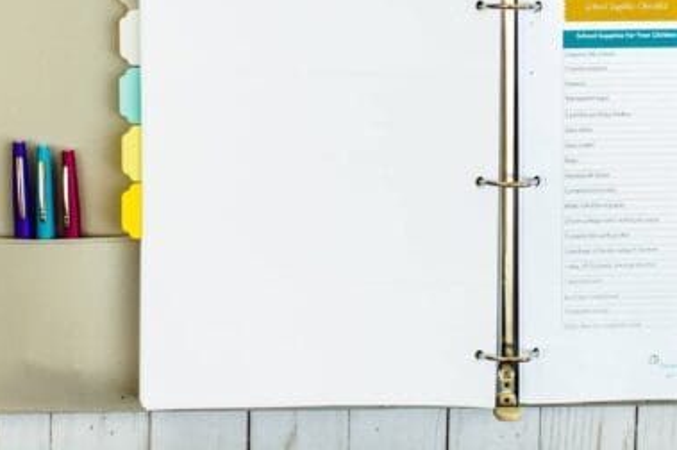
> How far into the scene is the open binder at (102, 270), counting from the camera? A rough figure will do.
About 114 centimeters.
> What's the camera's distance to the teal pen at (45, 195)? A rough figure will do.
Around 113 centimeters.
> Judge whether the beige binder cover at (65, 95) lies more than 90 centimeters away from the camera.
Yes.
> What distance separates the pen at (22, 193) from the camera? A rough figure will do.
Depth: 113 centimeters.
